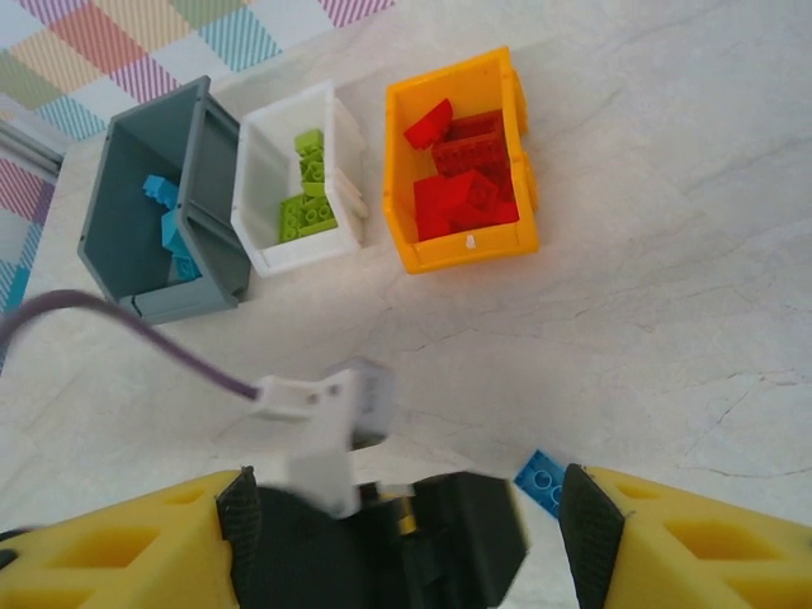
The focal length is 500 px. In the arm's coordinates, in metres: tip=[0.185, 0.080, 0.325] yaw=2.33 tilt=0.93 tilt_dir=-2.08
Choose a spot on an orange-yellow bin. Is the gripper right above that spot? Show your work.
Orange-yellow bin: pixel (473, 249)
Going straight down, the gripper lands at: (570, 514)
Gap right in the picture ≈ -0.047 m
Gap up in the picture ≈ 0.211 m
Picture right, in the arm's axes = (cos(yaw), sin(yaw)) = (cos(2.33), sin(2.33)) = (-0.688, 0.725)
Picture up, in the arm's axes = (-sin(yaw), cos(yaw)) = (-0.725, -0.688)
Move = gap right × picture right + gap up × picture up = -0.047 × (-0.688, 0.725) + 0.211 × (-0.725, -0.688) = (-0.121, -0.179) m
Goal = tip + move = (0.185, 0.080) + (-0.121, -0.179) = (0.064, -0.099) m
Length of the move = √((-0.121)² + (-0.179)²) = 0.216 m
Lined up (within 0.02 m)? 0.216 ≥ 0.02, so no
